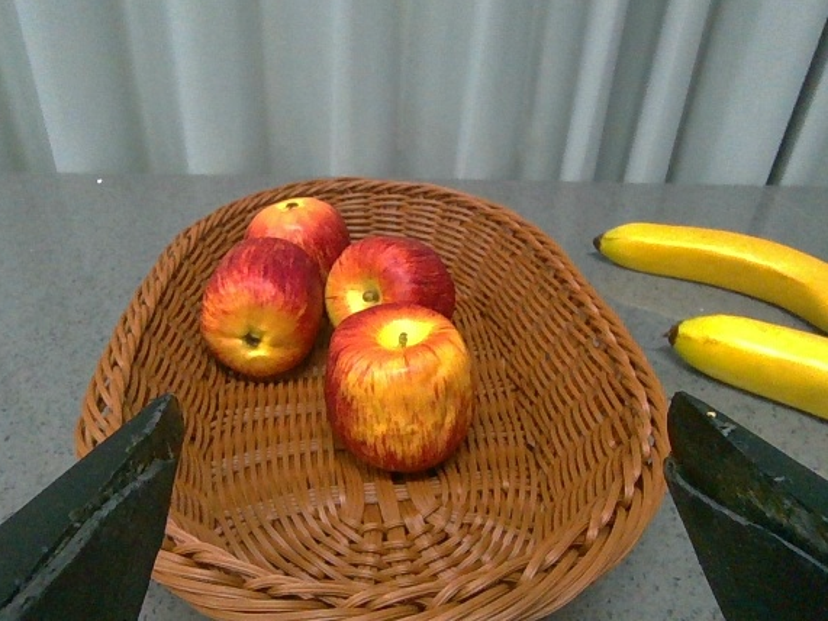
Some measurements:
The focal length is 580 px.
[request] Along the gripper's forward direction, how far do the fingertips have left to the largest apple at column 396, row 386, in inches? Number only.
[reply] 4.2
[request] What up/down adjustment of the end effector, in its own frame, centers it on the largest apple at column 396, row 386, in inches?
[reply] down 3.4
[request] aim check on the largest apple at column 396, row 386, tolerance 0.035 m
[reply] No
